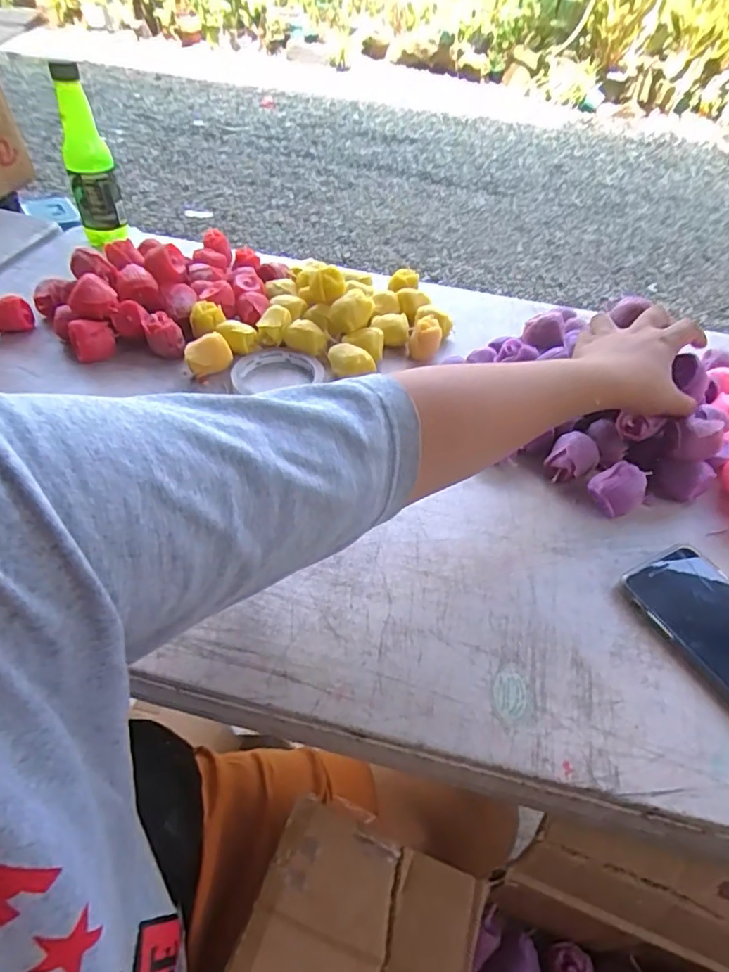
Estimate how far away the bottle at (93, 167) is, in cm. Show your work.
Edges: (57, 61), (111, 243)
Physical size ≈ 22.8 cm
Size in the image = √((111 − 57)² + (243 − 61)²) = 190 px
Focal length ≈ 550 px
Distance = focal length × physical size ÷ size in the image = 550 × 22.8 ÷ 190 = 66.0 cm
